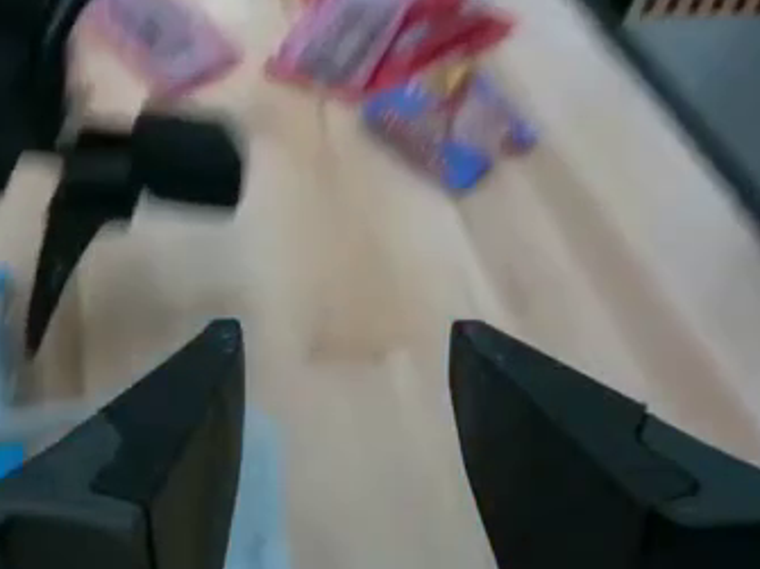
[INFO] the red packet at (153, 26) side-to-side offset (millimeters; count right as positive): -88
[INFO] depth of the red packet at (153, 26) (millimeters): 431
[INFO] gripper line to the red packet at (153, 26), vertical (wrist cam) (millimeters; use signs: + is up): +17
